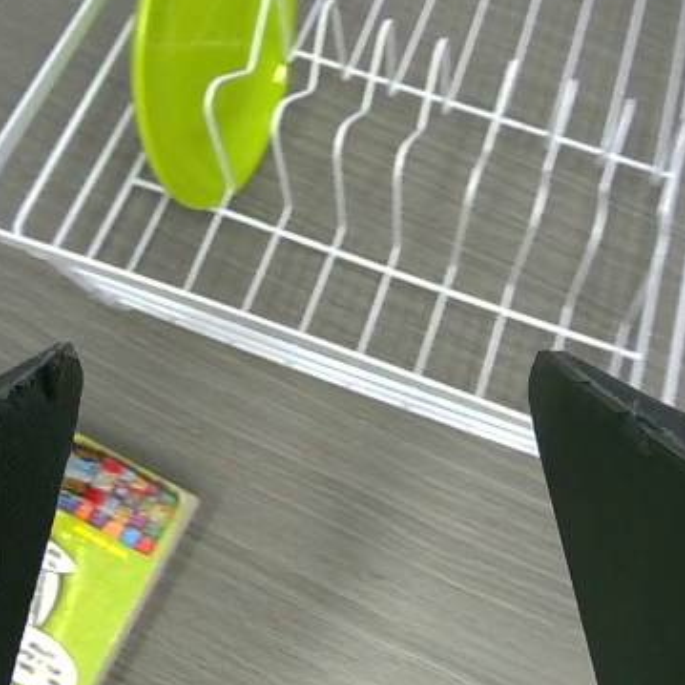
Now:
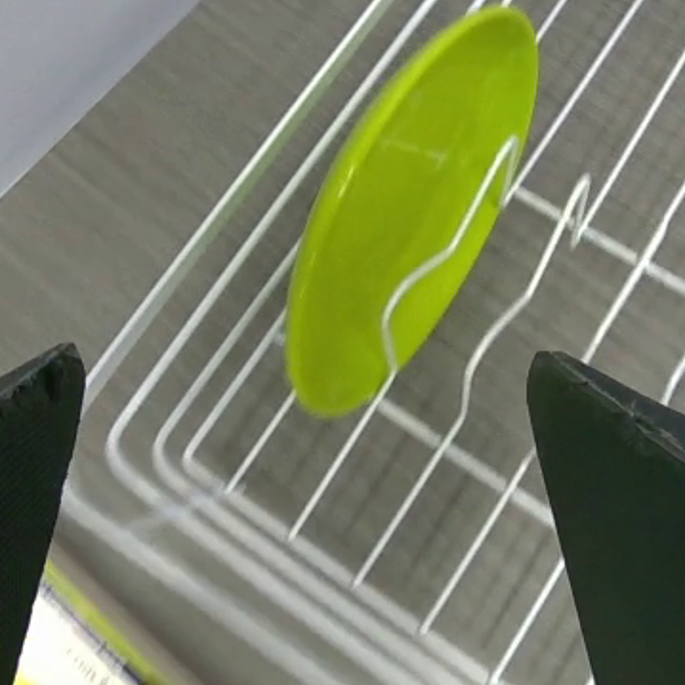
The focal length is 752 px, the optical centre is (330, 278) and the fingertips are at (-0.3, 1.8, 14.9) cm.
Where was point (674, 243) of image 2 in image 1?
[416, 77]
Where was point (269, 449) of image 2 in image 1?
[156, 247]
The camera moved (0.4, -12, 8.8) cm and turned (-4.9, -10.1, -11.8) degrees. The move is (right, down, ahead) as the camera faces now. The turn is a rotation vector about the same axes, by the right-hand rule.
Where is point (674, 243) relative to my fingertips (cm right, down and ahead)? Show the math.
In image 1: (416, 77)
Lens distortion: small
Corrected for the turn = (416, 77) rotated by (4.9, 10.1, 11.8) degrees = (608, 34)
Disparity in y = 34 − 243 = -209 px
Pixels from centre = 34 − 278 = -244 px
Depth = (focal length × move down − pixels from centre × move ahead) / disparity = (752 × (-12) − (-244) × 8.8) / (-209) = (-9024 − (-2147.2)) / (-209) = -6876.8 / (-209) = 32.9 cm
Right of the camera ≈ 15.2 cm
Down from the camera ≈ -1.6 cm
Offset = (right, down, depth) − fingertips = (15.2, -1.6, 32.9) − (-0.3, 1.8, 14.9) = (15.5, -3.4, 18.0) cm
Would the fingertips close on that exact spot? no
